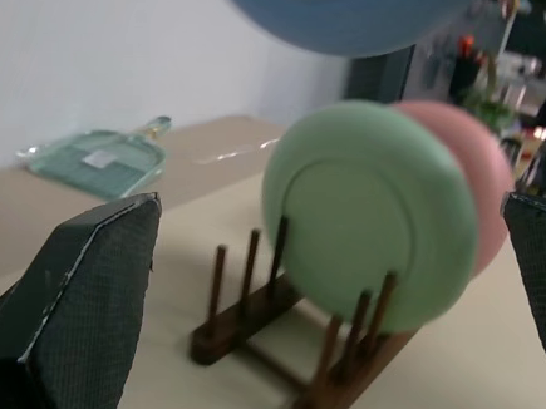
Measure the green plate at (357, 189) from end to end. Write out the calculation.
True size: about 17.6 cm
Opposite edges: (318, 111), (424, 322)
Apparent size = sqrt((424 - 318)^2 + (322 - 111)^2) = 236 px
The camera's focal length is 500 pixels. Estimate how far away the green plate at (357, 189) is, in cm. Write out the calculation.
Distance = focal length * true size / apparent size = 500 * 17.6 / 236 = 37.3 cm
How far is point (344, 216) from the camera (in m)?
0.37
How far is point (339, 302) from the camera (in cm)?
39.2
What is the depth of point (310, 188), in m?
0.39
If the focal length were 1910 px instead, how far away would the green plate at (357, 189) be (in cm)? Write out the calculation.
Distance = focal length * true size / apparent size = 1910 * 17.6 / 236 = 142.4 cm
